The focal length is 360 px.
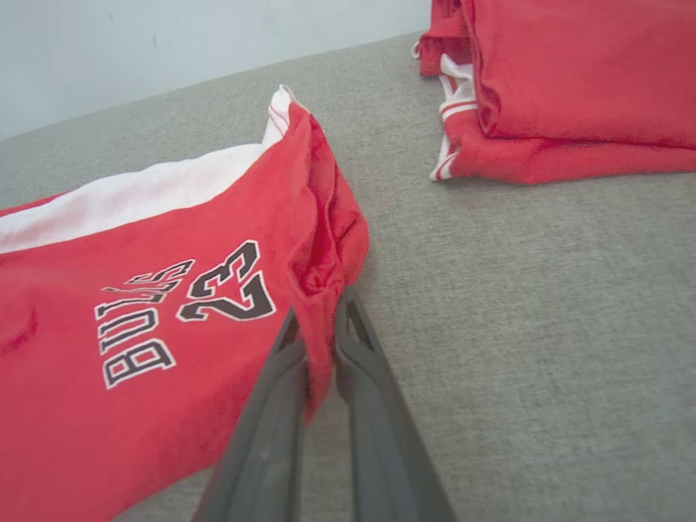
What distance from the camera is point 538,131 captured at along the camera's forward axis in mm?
155

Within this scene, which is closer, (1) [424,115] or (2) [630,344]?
(2) [630,344]

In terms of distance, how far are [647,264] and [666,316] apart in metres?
0.022

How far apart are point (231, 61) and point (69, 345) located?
41.7cm

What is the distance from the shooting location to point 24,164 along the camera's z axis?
0.873ft

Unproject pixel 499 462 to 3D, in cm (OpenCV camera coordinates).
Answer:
(4.6, 6.1, 10.3)

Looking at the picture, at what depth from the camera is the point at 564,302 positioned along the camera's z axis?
130 millimetres

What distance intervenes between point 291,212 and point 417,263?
2.19 inches

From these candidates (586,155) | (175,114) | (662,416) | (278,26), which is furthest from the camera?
(278,26)

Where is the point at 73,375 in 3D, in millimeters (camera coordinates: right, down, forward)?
(-108, 45, 131)

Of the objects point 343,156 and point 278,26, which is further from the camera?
point 278,26

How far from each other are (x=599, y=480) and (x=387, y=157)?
0.159 metres

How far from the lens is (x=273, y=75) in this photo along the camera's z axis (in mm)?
289

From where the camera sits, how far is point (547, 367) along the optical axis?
117 millimetres

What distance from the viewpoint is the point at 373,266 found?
15.0cm

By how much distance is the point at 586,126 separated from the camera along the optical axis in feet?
0.509

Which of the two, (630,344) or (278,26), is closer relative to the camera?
(630,344)

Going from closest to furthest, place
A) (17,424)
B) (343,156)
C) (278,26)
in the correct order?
(17,424) < (343,156) < (278,26)

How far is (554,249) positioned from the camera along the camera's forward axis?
0.470 feet

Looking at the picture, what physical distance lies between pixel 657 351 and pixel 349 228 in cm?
11.5

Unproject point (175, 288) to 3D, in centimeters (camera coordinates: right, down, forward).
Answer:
(-7.2, 1.1, 14.5)

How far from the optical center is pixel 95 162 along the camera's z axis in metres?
0.241
